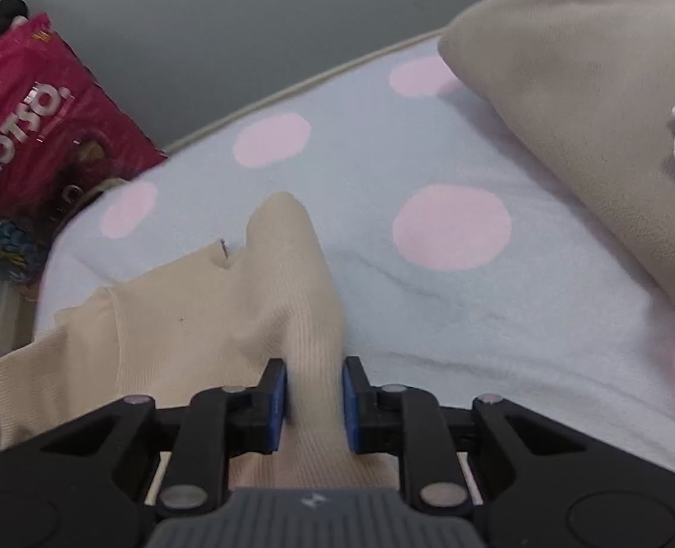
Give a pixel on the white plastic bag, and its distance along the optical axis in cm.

White plastic bag not visible.

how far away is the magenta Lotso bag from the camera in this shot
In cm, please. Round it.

75

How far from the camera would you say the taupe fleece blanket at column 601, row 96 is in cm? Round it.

21

